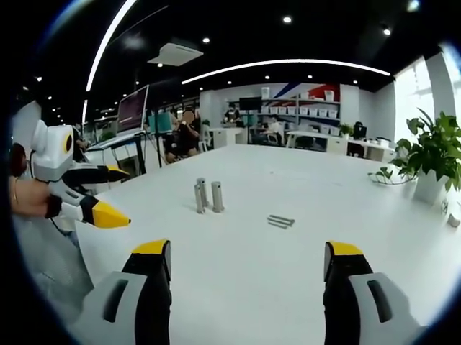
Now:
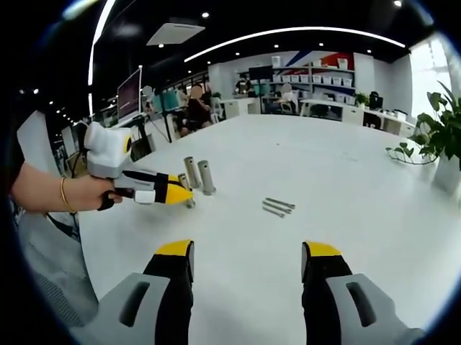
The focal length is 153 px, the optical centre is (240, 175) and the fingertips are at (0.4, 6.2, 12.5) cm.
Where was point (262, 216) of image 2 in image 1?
[267, 229]
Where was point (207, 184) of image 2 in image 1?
[217, 203]
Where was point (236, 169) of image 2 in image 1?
[238, 192]
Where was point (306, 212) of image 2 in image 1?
[304, 225]
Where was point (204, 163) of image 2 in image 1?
[217, 183]
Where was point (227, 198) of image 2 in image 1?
[236, 215]
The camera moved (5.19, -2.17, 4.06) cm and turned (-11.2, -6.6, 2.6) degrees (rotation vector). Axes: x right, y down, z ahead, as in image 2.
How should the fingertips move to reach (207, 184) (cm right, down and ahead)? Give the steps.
Match in image 1: (217, 203)
Lens distortion: small
Corrected for the turn = (217, 203) rotated by (11.2, 6.6, -2.6) degrees = (236, 173)
Disparity in x = 236 - 207 = 29 px
Pixels from centre = 236 - 240 = -4 px
Depth = (focal length * move right - pixels from centre * move ahead) / disparity = (153 * 5.19 - (-4) * 4.06) / 29 = (794.07 - (-16.24)) / 29 = 810.31 / 29 = 27.9 cm
Right of the camera: about -6.2 cm
Down from the camera: about 1.6 cm
From the fingertips = (right, down, depth) - fingertips = (-6.2, 1.6, 27.9) - (0.4, 6.2, 12.5) = (-6.6, -4.6, 15.4) cm
Between the fingers? no
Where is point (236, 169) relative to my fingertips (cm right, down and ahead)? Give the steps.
Match in image 1: (238, 192)
Lens distortion: small
Corrected for the turn = (238, 192) rotated by (11.2, 6.6, -2.6) degrees = (256, 162)
Disparity in x = 256 - 236 = 20 px
Pixels from centre = 256 - 240 = 16 px
Depth = (focal length * move right - pixels from centre * move ahead) / disparity = (153 * 5.19 - 16 * 4.06) / 20 = (794.07 - 64.96) / 20 = 729.11 / 20 = 36.5 cm
Right of the camera = (x - centre x) * depth / focal length = (236 - 240) * 36.5 / 153 = -1.0 cm
Down from the camera = (y - centre y) * depth / focal length = (169 - 175) * 36.5 / 153 = -1.4 cm
From the fingertips = (right, down, depth) - fingertips = (-1.0, -1.4, 36.5) - (0.4, 6.2, 12.5) = (-1.4, -7.6, 24.0) cm
Between the fingers? no
